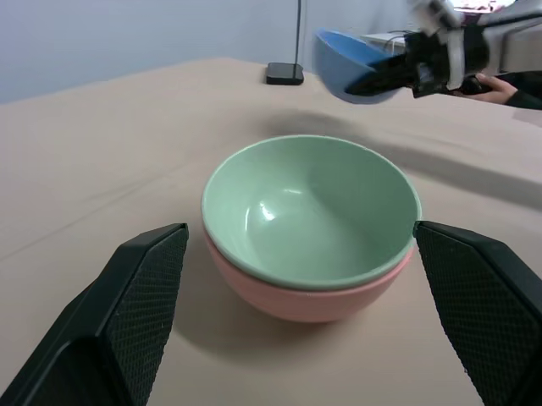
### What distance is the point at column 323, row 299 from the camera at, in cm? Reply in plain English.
From the viewpoint of this photo, the point at column 323, row 299 is 16.1 cm away.

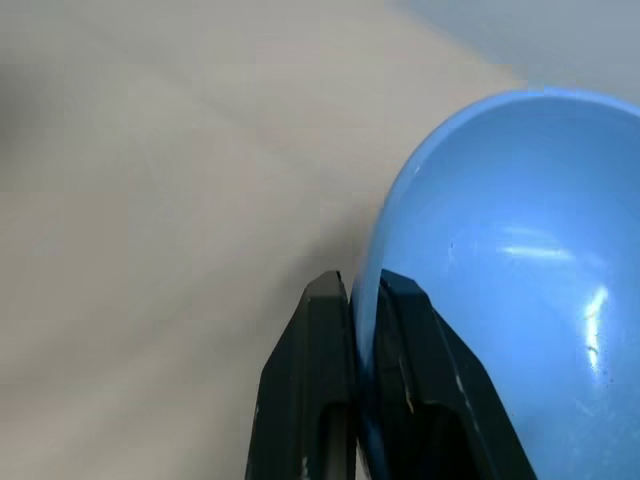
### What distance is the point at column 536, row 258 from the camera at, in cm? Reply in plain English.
From the viewpoint of this photo, the point at column 536, row 258 is 13.9 cm away.

